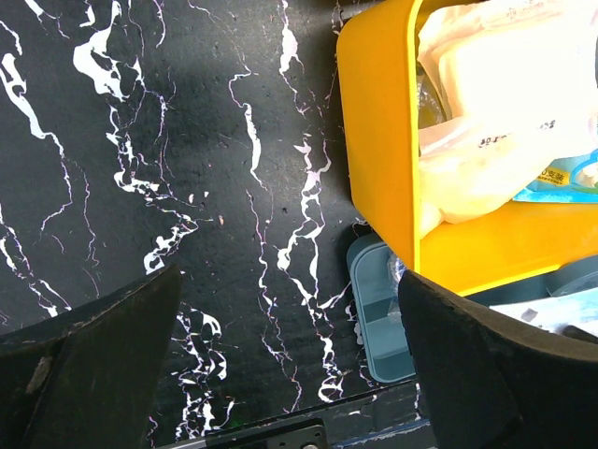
Q1. How far away from the viewer does the point at (559, 52) sit? Measure in millimetres. Tell me briefly.
A1. The depth of the point at (559, 52) is 200 mm.

Q2. Along the optical axis, what's the offset from the point at (473, 34) to the point at (297, 206)? Measure in millimetres. Use a full sentence.
A2. Compared with the point at (473, 34), the point at (297, 206) is farther from the lens by 89 mm.

Q3. From where this photo was taken, how far away is the point at (33, 343)? Measure in millimetres. Tell me briefly.
A3. The camera depth at the point at (33, 343) is 72 mm.

Q4. Along the viewing direction, how far away is the point at (363, 142)? Measure in millimetres. Answer in a sentence.
A4. The distance between the camera and the point at (363, 142) comes out to 233 mm.

Q5. please estimate depth for the point at (572, 427)
Measure in millimetres. Use a full sentence.
A5. Measured from the camera, the point at (572, 427) is 58 mm away.

Q6. need distance the point at (473, 34) to the point at (363, 142)
Measure in millimetres. Use a full sentence.
A6. Measured point to point, the point at (473, 34) and the point at (363, 142) are 86 mm apart.

